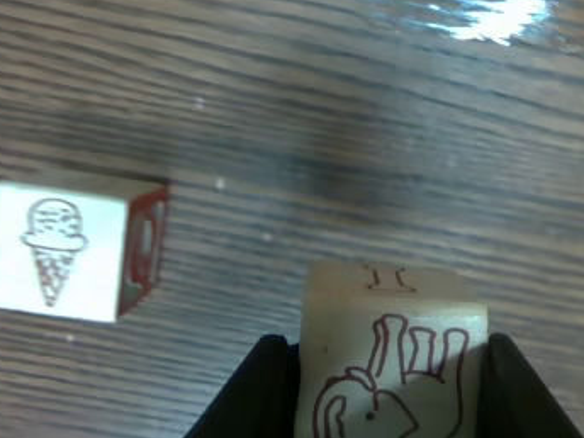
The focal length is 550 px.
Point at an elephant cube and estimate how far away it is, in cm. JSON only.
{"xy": [393, 318], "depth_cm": 8.2}
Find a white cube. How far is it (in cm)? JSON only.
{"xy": [75, 223], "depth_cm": 12.4}
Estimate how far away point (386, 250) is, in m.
0.157
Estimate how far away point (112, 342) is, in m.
0.156
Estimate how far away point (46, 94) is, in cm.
14.9
